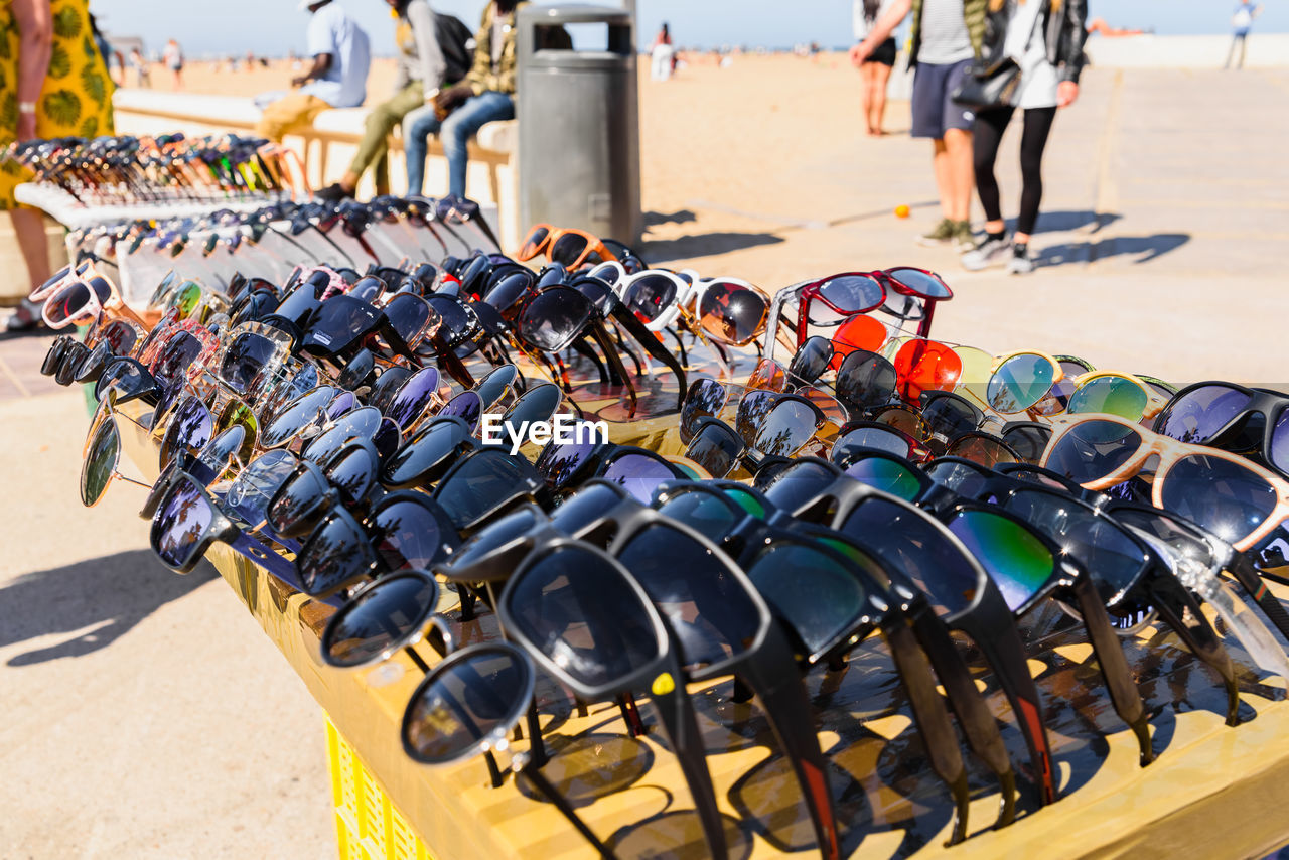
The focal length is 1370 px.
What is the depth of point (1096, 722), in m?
0.593
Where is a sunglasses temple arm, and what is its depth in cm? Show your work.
Location: (931, 718)
Opposite edges: (892, 612), (965, 837)
Span in pixels = sqrt((965 - 892)^2 + (837 - 612)^2) = 237 px
Physical span: about 9.4 cm
Depth = focal length * physical span / span in pixels = 1370 * 9.4 / 237 = 54.3 cm
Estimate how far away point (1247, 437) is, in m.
0.651
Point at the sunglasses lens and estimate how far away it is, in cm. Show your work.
Location: (583, 616)
Opposite edges: (523, 573), (650, 665)
Span in pixels = sqrt((650 - 523)^2 + (665 - 573)^2) = 157 px
Physical span: about 6.2 cm
Depth = focal length * physical span / span in pixels = 1370 * 6.2 / 157 = 54.1 cm
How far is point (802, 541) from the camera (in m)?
0.545
